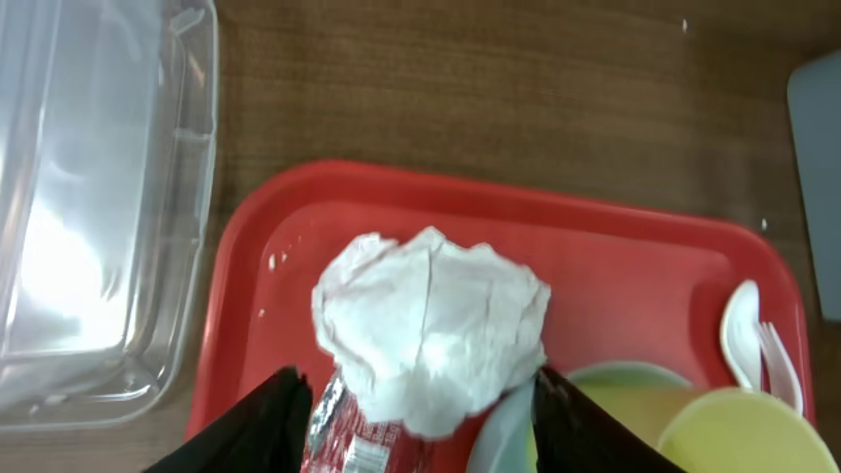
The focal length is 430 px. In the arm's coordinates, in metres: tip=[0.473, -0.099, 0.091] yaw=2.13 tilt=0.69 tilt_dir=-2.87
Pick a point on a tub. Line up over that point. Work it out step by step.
Tub: pixel (79, 237)
Going straight down, the gripper lands at: (378, 362)
Gap right in the picture ≈ -0.119 m
Gap up in the picture ≈ 0.047 m
Picture right, in the arm's axes = (cos(yaw), sin(yaw)) = (cos(2.13), sin(2.13)) = (-0.531, 0.848)
Picture up, in the arm's axes = (-sin(yaw), cos(yaw)) = (-0.848, -0.531)
Move = gap right × picture right + gap up × picture up = -0.119 × (-0.531, 0.848) + 0.047 × (-0.848, -0.531) = (0.023, -0.126) m
New position = tip + move = (0.473, -0.099) + (0.023, -0.126) = (0.496, -0.225) m
Distance to move = √(0.023² + (-0.126)²) = 0.128 m
Lined up already (within 0.02 m)? 0.128 ≥ 0.02, so no
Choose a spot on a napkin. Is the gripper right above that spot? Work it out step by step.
Napkin: pixel (427, 327)
Going straight down, the gripper lands at: (378, 362)
Gap right in the picture ≈ 0.019 m
Gap up in the picture ≈ 0.013 m
Picture right, in the arm's axes = (cos(yaw), sin(yaw)) = (cos(2.13), sin(2.13)) = (-0.531, 0.848)
Picture up, in the arm's axes = (-sin(yaw), cos(yaw)) = (-0.848, -0.531)
Move = gap right × picture right + gap up × picture up = 0.019 × (-0.531, 0.848) + 0.013 × (-0.848, -0.531) = (-0.021, 0.009) m
New position = tip + move = (0.473, -0.099) + (-0.021, 0.009) = (0.452, -0.090) m
Distance to move = √((-0.021)² + 0.009²) = 0.023 m
Lined up (within 0.02 m)? 0.023 ≥ 0.02, so no
